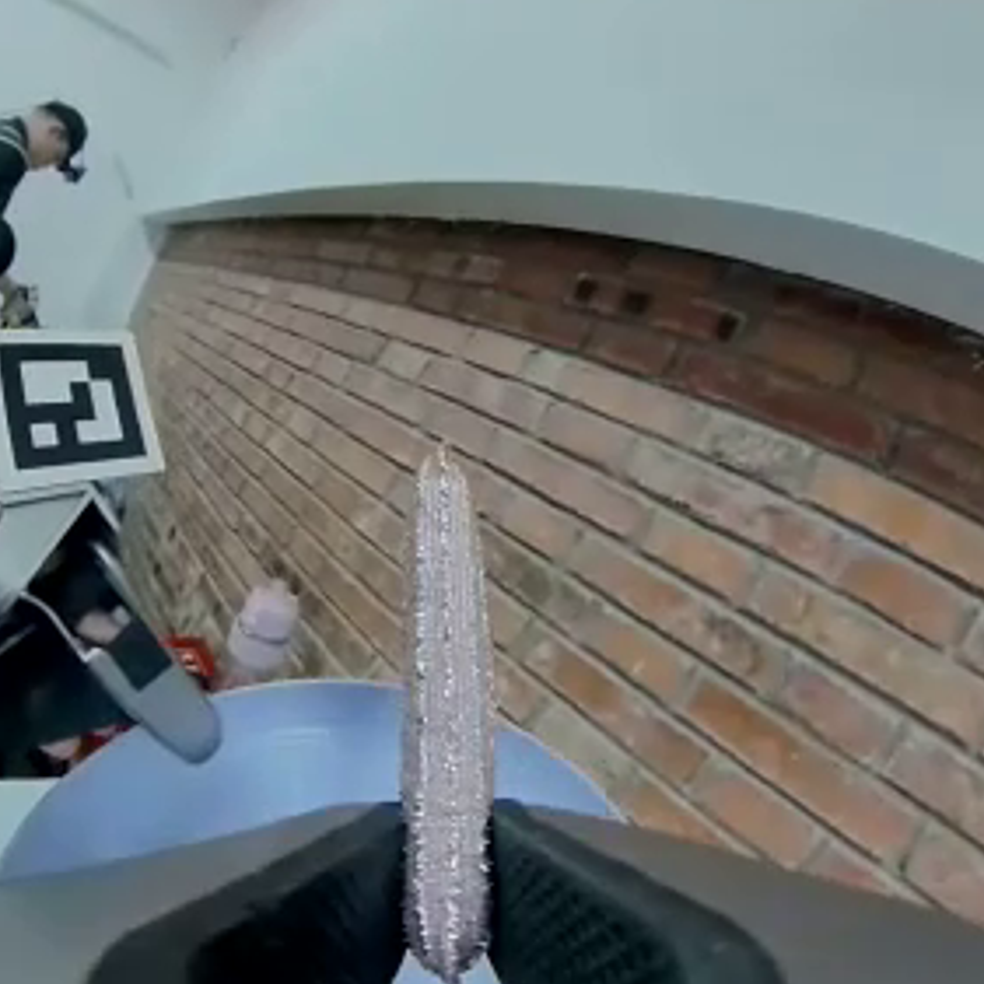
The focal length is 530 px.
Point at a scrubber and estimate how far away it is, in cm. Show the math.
Position in the image: (442, 677)
Opposite edges: (404, 739), (495, 742)
Span in the image = sqrt((495 - 404)^2 + (742 - 739)^2) = 91 px
Physical span: about 1.9 cm
Depth = focal length * physical span / span in the image = 530 * 1.9 / 91 = 11.1 cm
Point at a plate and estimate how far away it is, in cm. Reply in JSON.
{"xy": [267, 779], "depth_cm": 23.4}
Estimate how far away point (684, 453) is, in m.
0.51
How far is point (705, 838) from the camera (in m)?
0.42
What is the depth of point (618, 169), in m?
0.46
